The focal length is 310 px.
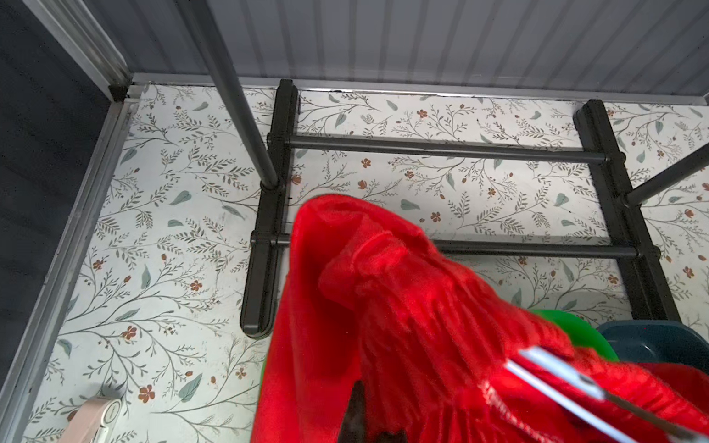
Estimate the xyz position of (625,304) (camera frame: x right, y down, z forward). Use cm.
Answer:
(39.9, 11.4, 43.4)

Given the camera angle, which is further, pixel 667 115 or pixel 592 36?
pixel 667 115

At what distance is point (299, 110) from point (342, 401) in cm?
49.5

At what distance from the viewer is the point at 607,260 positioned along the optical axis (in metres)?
0.458

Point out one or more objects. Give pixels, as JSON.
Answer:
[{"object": "red fabric", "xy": [404, 328]}]

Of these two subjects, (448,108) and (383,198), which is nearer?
(383,198)

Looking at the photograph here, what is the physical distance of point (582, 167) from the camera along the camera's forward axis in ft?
1.708

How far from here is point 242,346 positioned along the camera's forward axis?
402mm

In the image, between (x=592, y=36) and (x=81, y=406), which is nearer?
(x=81, y=406)

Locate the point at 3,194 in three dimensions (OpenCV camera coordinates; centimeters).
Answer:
(-45.3, -3.3, 42.2)

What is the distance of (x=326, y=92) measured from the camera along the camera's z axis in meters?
0.567

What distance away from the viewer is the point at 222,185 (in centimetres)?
48.9

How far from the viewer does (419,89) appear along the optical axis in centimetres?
57.6

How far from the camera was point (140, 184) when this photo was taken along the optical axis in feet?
1.592

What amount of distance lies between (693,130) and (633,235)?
0.318 metres

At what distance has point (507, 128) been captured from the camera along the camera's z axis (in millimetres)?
548

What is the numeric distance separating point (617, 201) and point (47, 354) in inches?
31.99

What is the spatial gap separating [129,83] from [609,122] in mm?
860
